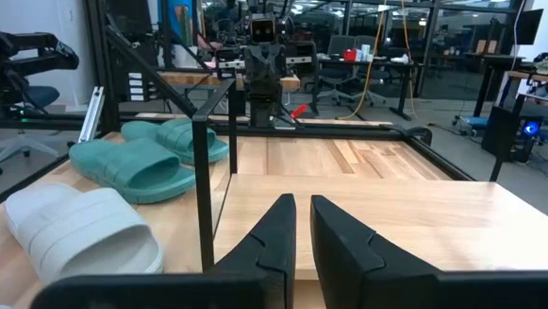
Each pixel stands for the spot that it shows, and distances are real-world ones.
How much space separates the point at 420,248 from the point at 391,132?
52.0 cm

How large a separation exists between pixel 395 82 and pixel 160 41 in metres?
4.027

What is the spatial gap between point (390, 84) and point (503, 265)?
5057 millimetres

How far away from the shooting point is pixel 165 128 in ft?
1.975

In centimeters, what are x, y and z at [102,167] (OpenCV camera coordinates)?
(-25.8, 2.0, 46.6)

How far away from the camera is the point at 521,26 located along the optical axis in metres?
3.329

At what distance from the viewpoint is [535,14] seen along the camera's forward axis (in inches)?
126.83

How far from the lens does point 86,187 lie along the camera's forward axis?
48.0 centimetres

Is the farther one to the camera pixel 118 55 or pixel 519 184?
pixel 519 184

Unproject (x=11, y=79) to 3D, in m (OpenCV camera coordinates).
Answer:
(-0.604, -0.172, 0.713)

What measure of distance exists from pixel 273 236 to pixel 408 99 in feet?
18.347

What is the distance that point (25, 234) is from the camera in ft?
0.970

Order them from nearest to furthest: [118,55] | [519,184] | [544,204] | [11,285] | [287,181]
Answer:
[11,285] < [287,181] < [118,55] < [544,204] < [519,184]

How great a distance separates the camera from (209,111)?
24.7cm

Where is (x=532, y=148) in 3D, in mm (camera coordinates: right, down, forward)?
(2642, -58, 3057)

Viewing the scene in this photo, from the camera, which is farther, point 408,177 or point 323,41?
point 323,41

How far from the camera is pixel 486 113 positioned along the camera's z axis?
416.6 cm

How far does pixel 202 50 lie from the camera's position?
2083 millimetres

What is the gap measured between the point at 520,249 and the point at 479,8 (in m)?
5.477

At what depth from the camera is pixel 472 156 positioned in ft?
10.147

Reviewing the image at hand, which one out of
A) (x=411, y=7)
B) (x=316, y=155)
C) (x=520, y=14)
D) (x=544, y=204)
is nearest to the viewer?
(x=316, y=155)

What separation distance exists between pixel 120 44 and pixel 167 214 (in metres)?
0.458

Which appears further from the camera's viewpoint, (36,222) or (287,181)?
(287,181)
